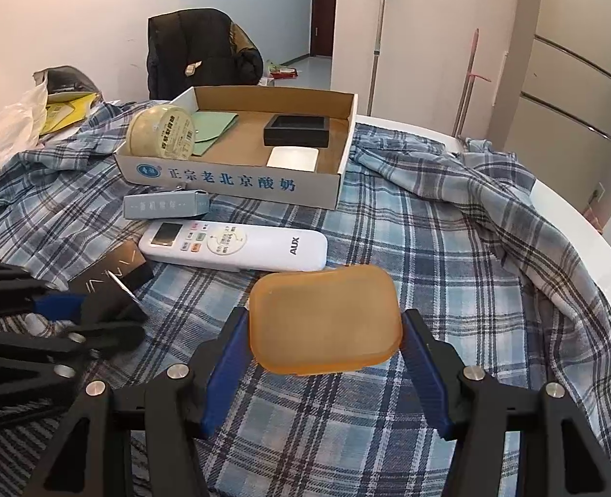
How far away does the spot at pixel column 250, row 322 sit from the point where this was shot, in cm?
Maybe 11.3 centimetres.
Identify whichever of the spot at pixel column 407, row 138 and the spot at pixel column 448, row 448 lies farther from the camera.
The spot at pixel column 407, row 138 is the farther one.
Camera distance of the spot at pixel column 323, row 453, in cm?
12.9 centimetres.
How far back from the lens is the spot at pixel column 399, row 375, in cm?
15.8 centimetres.
